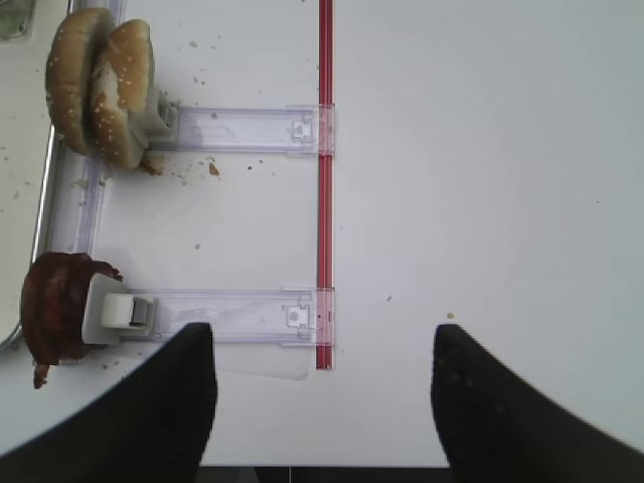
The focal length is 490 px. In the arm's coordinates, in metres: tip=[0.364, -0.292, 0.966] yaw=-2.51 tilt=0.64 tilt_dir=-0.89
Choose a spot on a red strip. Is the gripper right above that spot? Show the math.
Red strip: pixel (325, 218)
Spot straight below the gripper: (333, 360)
Error right in the image ≈ -0.006 m
Error up in the image ≈ 0.096 m
Image right, in the arm's axes = (cos(yaw), sin(yaw)) = (cos(-2.51), sin(-2.51)) = (-0.807, -0.590)
Image up, in the arm's axes = (-sin(yaw), cos(yaw)) = (0.590, -0.807)
Move = error right × image right + error up × image up = -0.006 × (-0.807, -0.590) + 0.096 × (0.590, -0.807) = (0.061, -0.074) m
Goal = tip + move = (0.364, -0.292) + (0.061, -0.074) = (0.425, -0.366) m
Length of the move = √(0.061² + (-0.074)²) = 0.096 m
Lined up (within 0.02 m)? 0.096 ≥ 0.02, so no
